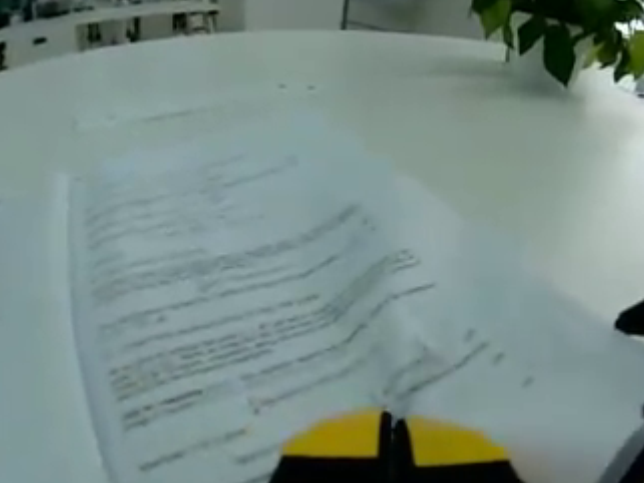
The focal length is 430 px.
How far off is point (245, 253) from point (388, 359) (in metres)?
0.083

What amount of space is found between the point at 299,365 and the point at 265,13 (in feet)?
9.215

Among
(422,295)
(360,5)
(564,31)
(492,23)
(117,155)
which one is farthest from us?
(360,5)

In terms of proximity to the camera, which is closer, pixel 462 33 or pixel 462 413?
pixel 462 413

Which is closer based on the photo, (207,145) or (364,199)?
(364,199)

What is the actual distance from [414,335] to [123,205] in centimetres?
16.9

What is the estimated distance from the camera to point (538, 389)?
12.4 cm

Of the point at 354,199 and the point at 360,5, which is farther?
the point at 360,5

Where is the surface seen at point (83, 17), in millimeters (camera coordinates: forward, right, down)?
(1901, -1446, -1236)

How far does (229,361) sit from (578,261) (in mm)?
191

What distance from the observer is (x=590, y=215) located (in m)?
0.254

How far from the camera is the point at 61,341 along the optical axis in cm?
13.8

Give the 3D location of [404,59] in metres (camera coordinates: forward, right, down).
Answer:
(0.714, 0.143, -0.336)

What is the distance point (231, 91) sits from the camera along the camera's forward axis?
0.452 m

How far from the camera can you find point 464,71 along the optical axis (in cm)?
67.3

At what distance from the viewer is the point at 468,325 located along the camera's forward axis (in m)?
0.153

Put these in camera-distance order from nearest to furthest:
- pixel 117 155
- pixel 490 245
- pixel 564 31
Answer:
1. pixel 490 245
2. pixel 117 155
3. pixel 564 31

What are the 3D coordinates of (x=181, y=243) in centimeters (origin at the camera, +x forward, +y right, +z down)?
(19.3, -6.7, 0.1)

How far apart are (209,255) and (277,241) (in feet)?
0.108

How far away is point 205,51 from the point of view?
2.225ft

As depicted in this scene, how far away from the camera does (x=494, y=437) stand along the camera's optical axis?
0.363 ft

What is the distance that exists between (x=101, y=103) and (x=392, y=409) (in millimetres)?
451

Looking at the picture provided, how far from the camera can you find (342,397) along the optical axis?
12.7 centimetres
